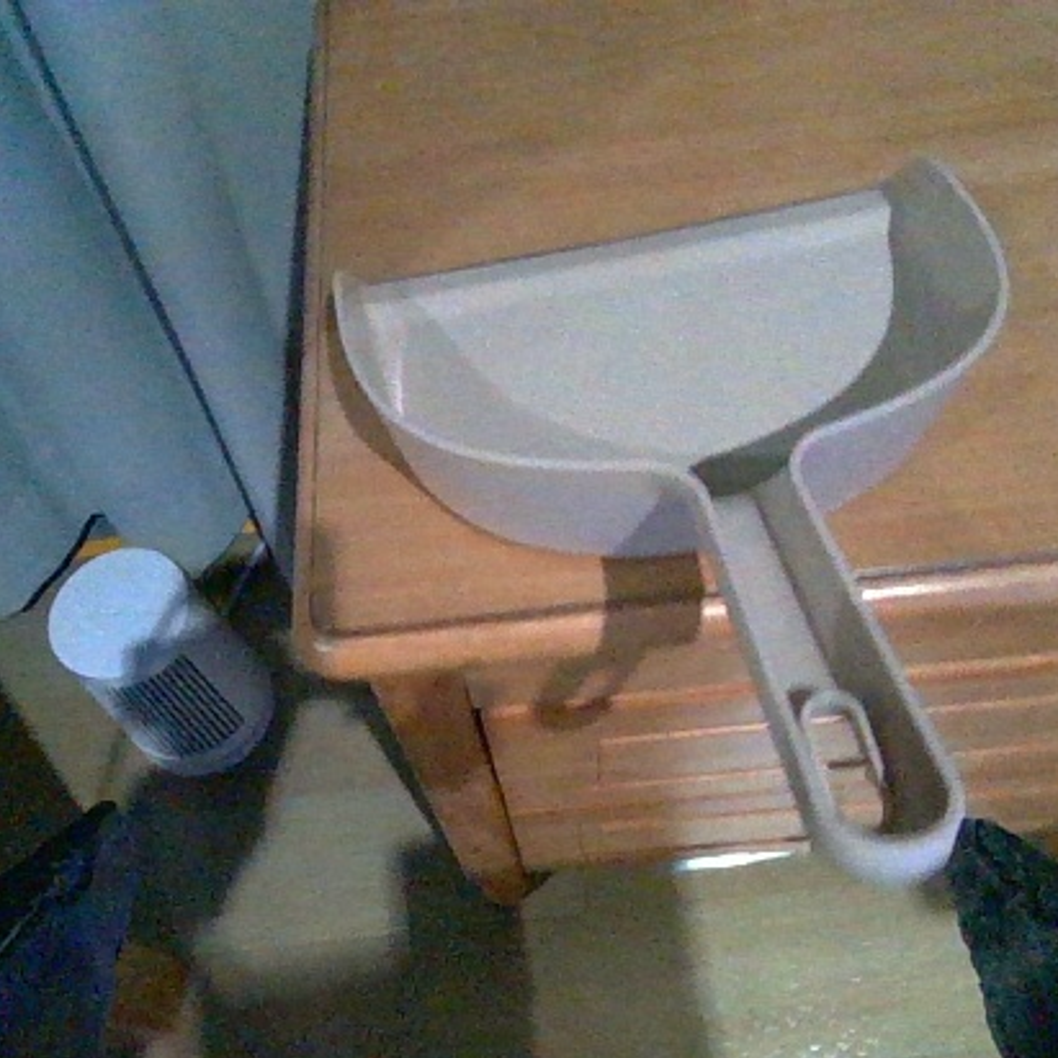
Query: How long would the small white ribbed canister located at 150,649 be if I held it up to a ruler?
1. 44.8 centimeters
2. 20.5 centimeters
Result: 2.
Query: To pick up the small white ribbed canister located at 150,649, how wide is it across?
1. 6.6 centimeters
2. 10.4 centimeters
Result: 2.
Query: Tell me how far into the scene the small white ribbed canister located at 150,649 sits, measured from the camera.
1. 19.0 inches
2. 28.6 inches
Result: 2.
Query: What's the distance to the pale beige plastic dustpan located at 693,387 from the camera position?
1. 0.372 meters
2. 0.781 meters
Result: 1.
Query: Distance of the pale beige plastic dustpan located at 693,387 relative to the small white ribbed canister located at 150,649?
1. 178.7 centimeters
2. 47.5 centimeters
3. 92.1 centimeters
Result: 2.
